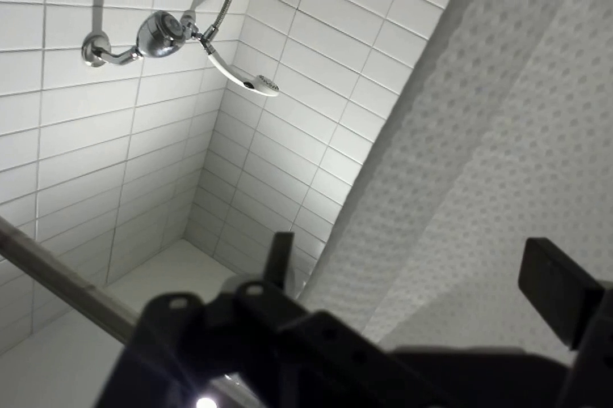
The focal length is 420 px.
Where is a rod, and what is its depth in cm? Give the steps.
Pixel: (54, 272)
Endpoints: (38, 282), (56, 257)
Apparent size = √((56 − 38)² + (282 − 257)²) = 31 px
Actual size ≈ 2.5 cm
Depth = focal length × actual size / apparent size = 420 × 2.5 / 31 = 33.9 cm
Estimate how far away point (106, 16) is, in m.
0.768
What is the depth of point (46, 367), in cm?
105.1
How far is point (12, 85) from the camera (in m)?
0.680
